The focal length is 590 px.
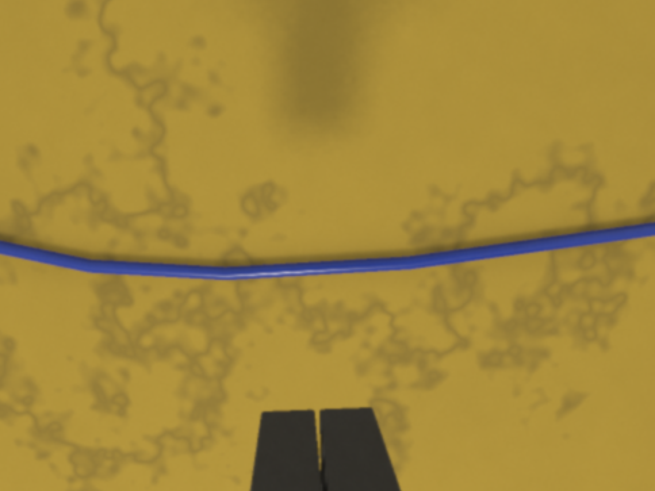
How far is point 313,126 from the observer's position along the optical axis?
0.576ft

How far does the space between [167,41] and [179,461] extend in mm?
140

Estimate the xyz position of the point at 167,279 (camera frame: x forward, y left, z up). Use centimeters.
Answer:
(18.6, 5.1, -1.1)

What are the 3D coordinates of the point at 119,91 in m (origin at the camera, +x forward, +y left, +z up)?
(0.170, 0.060, 0.045)

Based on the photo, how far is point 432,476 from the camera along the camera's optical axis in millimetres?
211

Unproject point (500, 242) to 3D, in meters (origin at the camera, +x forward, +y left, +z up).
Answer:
(0.189, -0.054, 0.001)

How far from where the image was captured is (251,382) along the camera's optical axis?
0.197m

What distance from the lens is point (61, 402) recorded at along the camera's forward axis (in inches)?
7.68

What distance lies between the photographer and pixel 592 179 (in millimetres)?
185

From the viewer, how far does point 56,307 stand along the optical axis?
186 mm

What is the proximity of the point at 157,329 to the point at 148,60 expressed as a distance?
0.083 metres

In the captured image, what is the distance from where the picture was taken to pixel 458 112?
177 mm

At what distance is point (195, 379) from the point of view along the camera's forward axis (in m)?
0.196

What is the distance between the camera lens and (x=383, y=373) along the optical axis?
19.9 centimetres

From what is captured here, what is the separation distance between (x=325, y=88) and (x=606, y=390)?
13.8 cm
